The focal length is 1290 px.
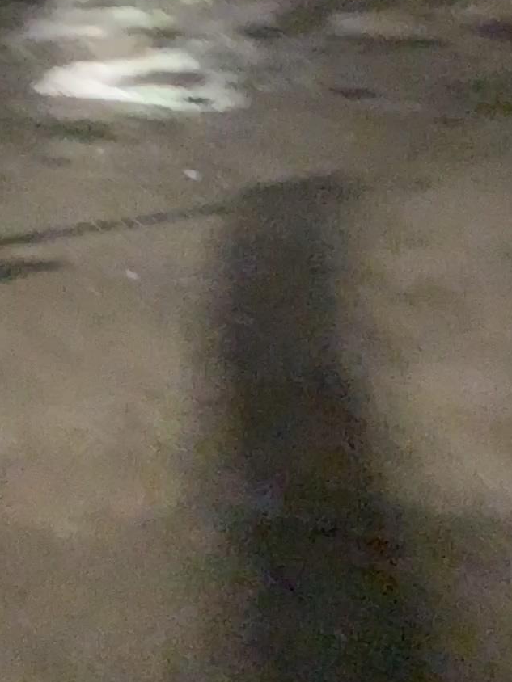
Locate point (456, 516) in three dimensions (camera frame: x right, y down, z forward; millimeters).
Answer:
(456, 394, 3005)

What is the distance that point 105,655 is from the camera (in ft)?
8.52

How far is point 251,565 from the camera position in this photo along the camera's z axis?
2856 millimetres

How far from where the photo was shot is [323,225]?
479 cm

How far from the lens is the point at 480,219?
485 cm

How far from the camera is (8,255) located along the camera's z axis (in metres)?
4.47

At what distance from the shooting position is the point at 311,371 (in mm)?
3662

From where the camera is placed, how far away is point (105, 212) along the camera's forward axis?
491 cm

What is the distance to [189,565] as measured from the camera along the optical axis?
2859 mm

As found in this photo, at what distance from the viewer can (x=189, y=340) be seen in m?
3.85
